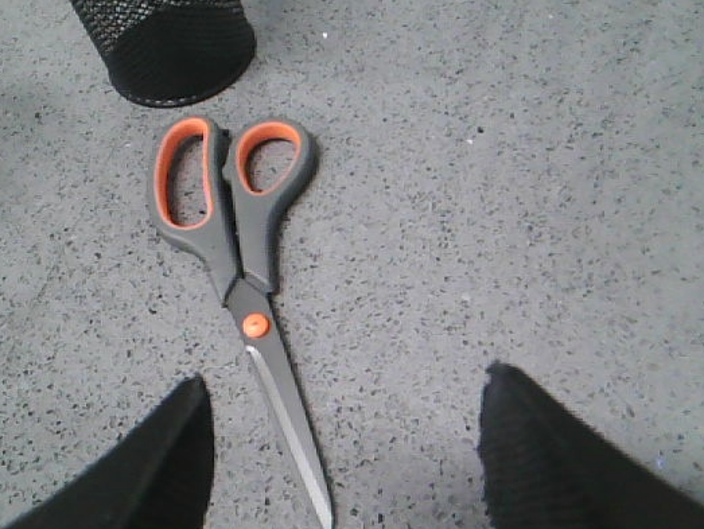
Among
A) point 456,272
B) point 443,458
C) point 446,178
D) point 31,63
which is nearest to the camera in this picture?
point 443,458

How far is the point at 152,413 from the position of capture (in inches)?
3.87

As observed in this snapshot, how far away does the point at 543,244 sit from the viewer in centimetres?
26.9

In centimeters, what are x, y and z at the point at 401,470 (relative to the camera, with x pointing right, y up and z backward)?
(1.7, -7.1, -23.0)

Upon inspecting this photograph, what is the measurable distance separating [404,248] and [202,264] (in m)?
0.089

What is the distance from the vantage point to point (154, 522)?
8.3 centimetres

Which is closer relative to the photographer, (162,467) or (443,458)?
(162,467)

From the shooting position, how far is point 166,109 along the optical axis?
0.344 metres

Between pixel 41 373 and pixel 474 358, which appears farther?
pixel 41 373

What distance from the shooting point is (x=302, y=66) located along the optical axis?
13.70 inches

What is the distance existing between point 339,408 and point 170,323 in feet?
0.269

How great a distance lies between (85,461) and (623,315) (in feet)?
0.679

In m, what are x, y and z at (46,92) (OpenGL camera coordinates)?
(-0.169, 0.095, -0.364)

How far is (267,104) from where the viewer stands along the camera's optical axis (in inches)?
13.25

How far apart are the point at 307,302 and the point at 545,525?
0.189m

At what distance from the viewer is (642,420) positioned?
8.96 inches

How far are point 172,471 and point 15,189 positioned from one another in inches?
11.20

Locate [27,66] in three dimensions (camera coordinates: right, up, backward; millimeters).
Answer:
(-187, 114, -379)

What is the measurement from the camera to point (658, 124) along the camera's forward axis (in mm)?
294

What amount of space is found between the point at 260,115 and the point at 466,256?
0.134m

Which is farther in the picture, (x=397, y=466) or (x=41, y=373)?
(x=41, y=373)

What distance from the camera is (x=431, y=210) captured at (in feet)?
0.939

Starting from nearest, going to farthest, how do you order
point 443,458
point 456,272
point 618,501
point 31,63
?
1. point 618,501
2. point 443,458
3. point 456,272
4. point 31,63
